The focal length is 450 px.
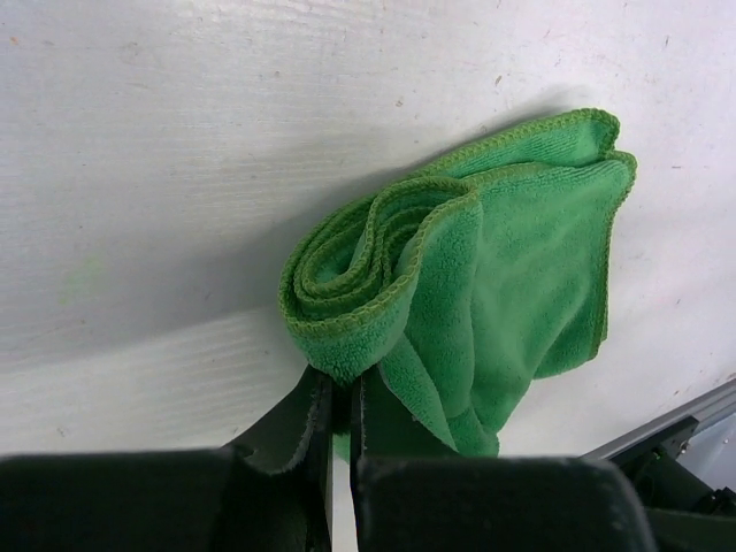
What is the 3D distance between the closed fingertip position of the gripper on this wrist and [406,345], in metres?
0.024

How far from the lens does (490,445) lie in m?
0.233

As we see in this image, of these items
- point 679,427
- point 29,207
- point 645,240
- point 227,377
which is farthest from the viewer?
point 679,427

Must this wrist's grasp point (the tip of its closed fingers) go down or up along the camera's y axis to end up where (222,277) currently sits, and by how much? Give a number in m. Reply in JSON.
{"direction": "up", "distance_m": 0.025}

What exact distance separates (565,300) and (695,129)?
0.420 ft

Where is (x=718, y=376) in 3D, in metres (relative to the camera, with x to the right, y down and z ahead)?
(0.400, 0.113, 0.517)

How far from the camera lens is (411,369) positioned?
0.532 feet

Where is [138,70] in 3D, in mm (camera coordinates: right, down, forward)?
(-61, -54, 115)

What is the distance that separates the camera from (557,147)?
0.609 feet

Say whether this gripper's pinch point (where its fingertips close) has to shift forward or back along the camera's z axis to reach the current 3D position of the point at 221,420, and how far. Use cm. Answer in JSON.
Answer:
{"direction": "forward", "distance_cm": 3.5}

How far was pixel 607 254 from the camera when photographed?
23.5 centimetres

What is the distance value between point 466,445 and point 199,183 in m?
0.169

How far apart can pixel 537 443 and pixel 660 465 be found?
0.213 metres

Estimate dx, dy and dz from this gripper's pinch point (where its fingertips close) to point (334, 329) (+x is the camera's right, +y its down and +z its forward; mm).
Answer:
(-3, -11, -31)

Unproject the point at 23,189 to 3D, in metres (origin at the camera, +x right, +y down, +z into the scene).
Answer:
(-0.091, -0.023, 0.114)

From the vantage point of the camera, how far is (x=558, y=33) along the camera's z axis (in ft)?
0.572

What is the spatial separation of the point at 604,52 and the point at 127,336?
21.9cm

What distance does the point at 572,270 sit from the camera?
23.0 centimetres

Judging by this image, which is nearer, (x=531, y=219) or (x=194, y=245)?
(x=194, y=245)

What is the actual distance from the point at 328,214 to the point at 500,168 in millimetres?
71

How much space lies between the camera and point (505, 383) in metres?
0.232

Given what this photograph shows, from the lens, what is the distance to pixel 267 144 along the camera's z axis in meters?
0.139

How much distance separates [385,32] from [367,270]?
76 millimetres

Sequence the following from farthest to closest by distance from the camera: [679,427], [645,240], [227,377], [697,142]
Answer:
[679,427], [645,240], [697,142], [227,377]

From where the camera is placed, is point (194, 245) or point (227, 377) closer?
point (194, 245)

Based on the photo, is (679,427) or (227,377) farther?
(679,427)

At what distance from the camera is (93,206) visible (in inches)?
4.88
